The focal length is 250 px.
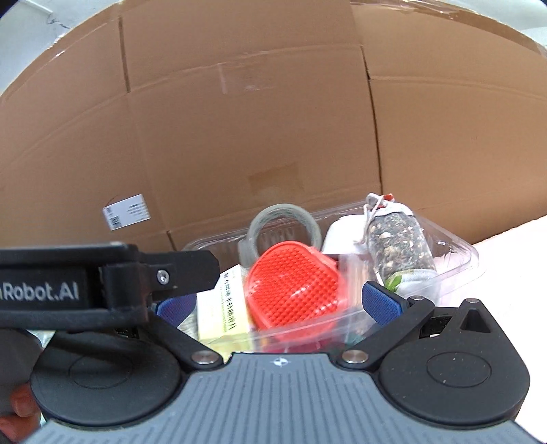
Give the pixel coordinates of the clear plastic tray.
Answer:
(457, 250)

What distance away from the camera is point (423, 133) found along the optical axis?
352mm

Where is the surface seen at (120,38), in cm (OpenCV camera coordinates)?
(-23.7, -27.2, 24.5)

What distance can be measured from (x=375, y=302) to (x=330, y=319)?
77 mm

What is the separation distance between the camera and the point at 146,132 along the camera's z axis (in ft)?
1.013

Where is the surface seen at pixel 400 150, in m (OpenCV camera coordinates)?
(0.190, -0.113, 0.361)

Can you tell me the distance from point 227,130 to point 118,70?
200 millimetres

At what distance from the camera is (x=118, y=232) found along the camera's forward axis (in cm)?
35.8

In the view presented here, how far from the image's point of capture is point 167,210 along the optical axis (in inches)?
13.97

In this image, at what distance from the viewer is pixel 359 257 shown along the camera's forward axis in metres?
0.240

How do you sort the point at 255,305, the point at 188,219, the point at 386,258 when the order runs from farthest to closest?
the point at 188,219
the point at 255,305
the point at 386,258

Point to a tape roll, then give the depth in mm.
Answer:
[283,222], 340 mm

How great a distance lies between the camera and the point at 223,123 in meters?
0.320

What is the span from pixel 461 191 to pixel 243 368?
19.62 inches

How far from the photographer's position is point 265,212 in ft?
1.043

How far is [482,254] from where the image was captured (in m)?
0.353

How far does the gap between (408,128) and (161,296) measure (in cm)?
40.1

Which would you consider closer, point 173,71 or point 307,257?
point 307,257

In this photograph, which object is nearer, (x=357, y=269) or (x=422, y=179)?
(x=357, y=269)
